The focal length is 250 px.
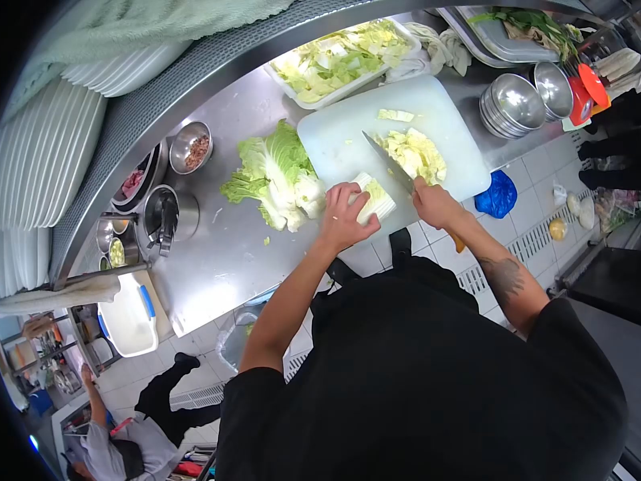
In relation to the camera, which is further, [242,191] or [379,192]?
[242,191]

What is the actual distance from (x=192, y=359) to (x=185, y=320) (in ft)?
4.337

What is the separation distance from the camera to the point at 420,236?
1.326 metres

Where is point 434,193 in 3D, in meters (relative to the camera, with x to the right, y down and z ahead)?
(0.209, -0.090, 0.420)

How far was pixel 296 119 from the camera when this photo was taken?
0.567 m

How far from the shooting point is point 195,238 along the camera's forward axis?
638mm

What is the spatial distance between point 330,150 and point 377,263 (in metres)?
0.932

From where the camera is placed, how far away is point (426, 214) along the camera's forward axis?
41.9cm

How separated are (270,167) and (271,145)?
5.7cm

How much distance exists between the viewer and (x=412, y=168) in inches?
18.94

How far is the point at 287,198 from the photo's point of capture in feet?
1.815

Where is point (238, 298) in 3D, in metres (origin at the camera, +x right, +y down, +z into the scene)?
(-0.224, 0.153, 0.628)

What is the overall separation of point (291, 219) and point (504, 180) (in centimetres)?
127.6

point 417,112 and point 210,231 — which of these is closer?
point 417,112

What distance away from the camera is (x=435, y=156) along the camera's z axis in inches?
19.88

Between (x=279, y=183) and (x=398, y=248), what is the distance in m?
0.968

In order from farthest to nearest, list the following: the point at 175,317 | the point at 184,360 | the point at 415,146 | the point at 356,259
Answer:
the point at 184,360 → the point at 356,259 → the point at 175,317 → the point at 415,146

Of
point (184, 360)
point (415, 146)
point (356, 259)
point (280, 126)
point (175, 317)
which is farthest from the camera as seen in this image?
point (184, 360)

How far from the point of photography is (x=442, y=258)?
133.9 cm

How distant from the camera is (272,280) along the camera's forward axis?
2.004 ft

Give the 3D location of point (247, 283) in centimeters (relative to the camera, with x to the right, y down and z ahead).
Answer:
(-19.2, 11.0, 62.2)

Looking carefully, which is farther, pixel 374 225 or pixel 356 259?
pixel 356 259

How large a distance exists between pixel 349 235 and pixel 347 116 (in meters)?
0.297
